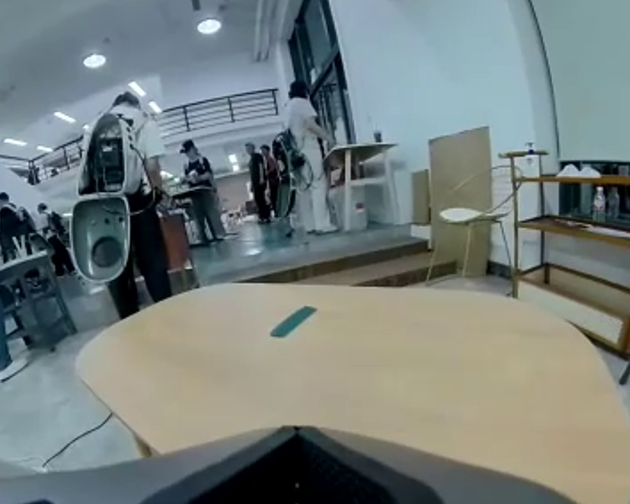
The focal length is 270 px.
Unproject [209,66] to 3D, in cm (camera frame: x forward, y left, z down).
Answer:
(442.3, 188.7, -350.8)

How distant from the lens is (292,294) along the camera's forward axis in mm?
630

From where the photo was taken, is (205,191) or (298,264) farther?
(205,191)

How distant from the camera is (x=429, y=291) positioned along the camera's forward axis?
53.1cm

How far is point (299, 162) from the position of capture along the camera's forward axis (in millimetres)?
2676

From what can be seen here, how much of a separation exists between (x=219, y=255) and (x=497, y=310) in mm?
2410

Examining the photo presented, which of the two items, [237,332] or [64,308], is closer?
[237,332]

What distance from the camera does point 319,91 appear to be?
4725mm

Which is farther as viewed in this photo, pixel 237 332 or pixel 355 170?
pixel 355 170

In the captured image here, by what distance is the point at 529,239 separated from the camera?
1366 millimetres

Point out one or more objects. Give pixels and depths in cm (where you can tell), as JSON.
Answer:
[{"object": "open shelf rack", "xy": [577, 243]}, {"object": "pale board", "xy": [458, 180], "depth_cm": 188.9}]

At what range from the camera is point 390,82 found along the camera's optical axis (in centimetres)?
245.0

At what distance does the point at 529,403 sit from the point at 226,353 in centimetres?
41.9

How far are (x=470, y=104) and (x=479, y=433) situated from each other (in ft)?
6.82

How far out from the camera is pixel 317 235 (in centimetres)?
256.3

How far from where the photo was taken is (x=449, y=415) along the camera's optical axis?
22.5cm

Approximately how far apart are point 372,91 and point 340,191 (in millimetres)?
1234

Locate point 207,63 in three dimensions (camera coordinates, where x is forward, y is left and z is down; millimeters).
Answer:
(4398, 1918, -3579)
